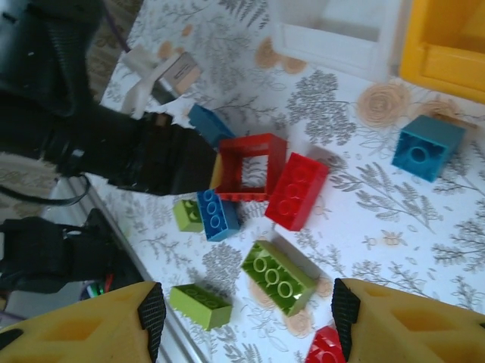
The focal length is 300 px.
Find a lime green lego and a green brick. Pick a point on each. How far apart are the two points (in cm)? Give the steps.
Lime green lego: pixel (206, 309), depth ≈ 28.6 cm
Green brick: pixel (270, 268), depth ≈ 26.2 cm
Offset across the image ≈ 7.6 cm
Depth offset = 28.6 - 26.2 = 2.4 cm
Total distance = √(offset across the image² + depth offset²) = √(7.6² + 2.4²) = 8.0 cm
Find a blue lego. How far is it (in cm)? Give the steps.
Pixel: (428, 143)
Edges: (414, 174), (438, 120)
Apparent span = √((438 - 414)² + (174 - 120)²) = 59 px
Real span ≈ 4.1 cm
Distance = focal length · real span / apparent span = 300 · 4.1 / 59 = 20.8 cm
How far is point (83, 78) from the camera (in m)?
0.186
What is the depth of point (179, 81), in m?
0.259
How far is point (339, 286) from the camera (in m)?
0.088
